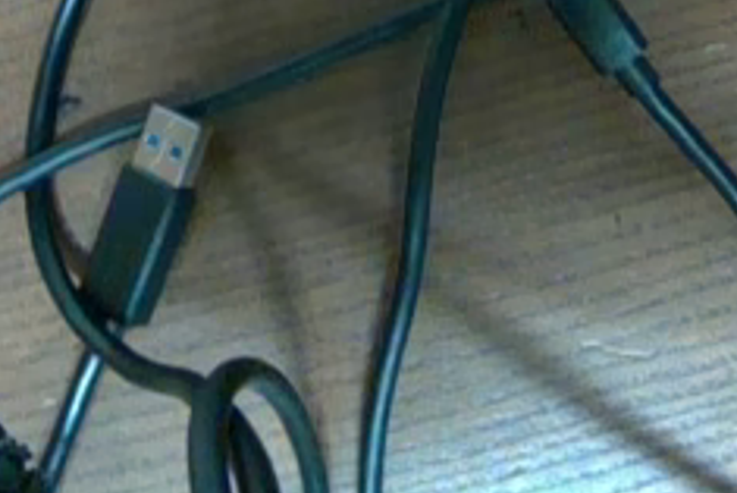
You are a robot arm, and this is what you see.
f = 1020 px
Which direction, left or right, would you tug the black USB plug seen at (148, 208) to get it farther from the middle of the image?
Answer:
Left.
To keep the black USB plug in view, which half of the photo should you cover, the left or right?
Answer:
Right.
